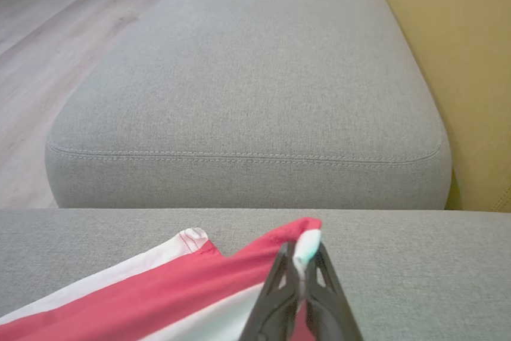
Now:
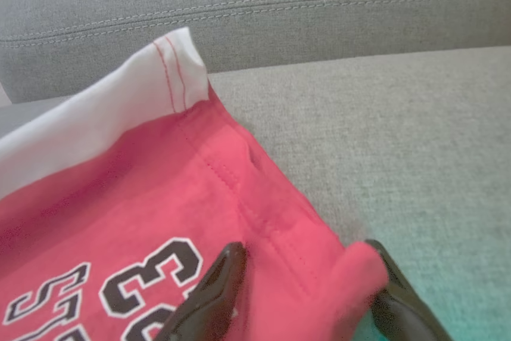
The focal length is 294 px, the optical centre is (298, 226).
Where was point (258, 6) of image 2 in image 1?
[257, 159]
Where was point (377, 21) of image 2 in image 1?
[339, 176]
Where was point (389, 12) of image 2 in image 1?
[347, 172]
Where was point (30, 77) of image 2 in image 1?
[75, 178]
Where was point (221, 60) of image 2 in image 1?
[226, 188]
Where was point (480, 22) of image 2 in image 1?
[412, 182]
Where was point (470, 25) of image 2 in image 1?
[405, 183]
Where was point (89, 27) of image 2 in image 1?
[131, 154]
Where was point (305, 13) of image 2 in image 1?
[289, 166]
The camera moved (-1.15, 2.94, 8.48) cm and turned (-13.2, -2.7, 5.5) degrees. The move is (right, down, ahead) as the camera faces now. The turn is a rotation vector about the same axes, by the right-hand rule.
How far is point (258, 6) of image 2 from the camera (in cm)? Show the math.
In image 1: (257, 159)
Lens distortion: small
Corrected for the turn = (257, 159) rotated by (13.2, 2.7, -5.5) degrees = (258, 87)
Shift in y = 87 − 6 = 81 px
Pixels from centre = 87 − 226 = -139 px
Depth = (focal length × move down − pixels from centre × move ahead) / shift = (294 × 2.94 − (-139) × 8.48) / 81 = (864.36 − (-1178.72)) / 81 = 2043.08 / 81 = 25.2 cm
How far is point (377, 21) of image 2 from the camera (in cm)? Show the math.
In image 1: (339, 176)
Lens distortion: small
Corrected for the turn = (339, 176) rotated by (13.2, 2.7, -5.5) degrees = (348, 97)
Shift in y = 97 − 21 = 76 px
Pixels from centre = 97 − 226 = -129 px
Depth = (focal length × move down − pixels from centre × move ahead) / shift = (294 × 2.94 − (-129) × 8.48) / 76 = (864.36 − (-1093.92)) / 76 = 1958.28 / 76 = 25.8 cm
